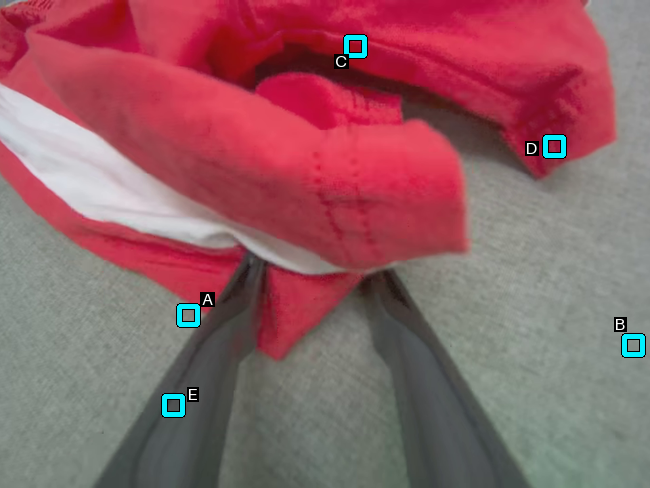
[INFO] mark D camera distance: 96 mm
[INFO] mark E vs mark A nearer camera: mark E
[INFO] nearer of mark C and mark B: mark B
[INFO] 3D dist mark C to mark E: 105 mm
